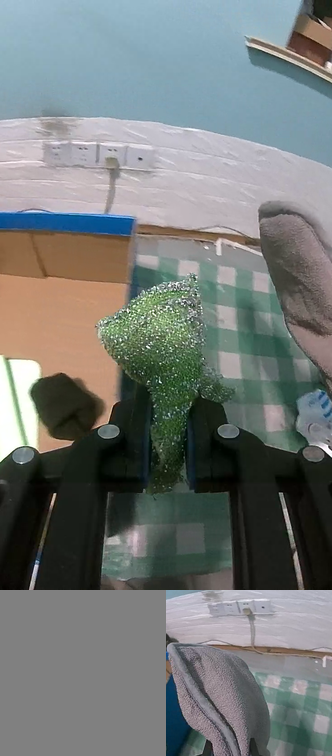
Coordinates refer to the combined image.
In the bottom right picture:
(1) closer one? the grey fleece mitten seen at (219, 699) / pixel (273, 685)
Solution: For the grey fleece mitten seen at (219, 699) versus pixel (273, 685), closer to the camera is the grey fleece mitten seen at (219, 699).
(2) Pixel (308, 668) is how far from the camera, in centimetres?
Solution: The distance between the lens and pixel (308, 668) is 87 centimetres.
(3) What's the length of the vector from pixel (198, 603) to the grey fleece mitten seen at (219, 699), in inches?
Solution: The direct distance between pixel (198, 603) and the grey fleece mitten seen at (219, 699) works out to 35 inches.
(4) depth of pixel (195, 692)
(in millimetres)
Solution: The estimated depth of pixel (195, 692) from the camera is 116 millimetres.
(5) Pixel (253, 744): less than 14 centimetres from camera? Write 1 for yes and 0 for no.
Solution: 1
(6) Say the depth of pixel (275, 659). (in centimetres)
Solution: In camera coordinates, pixel (275, 659) has a depth of 95 centimetres.
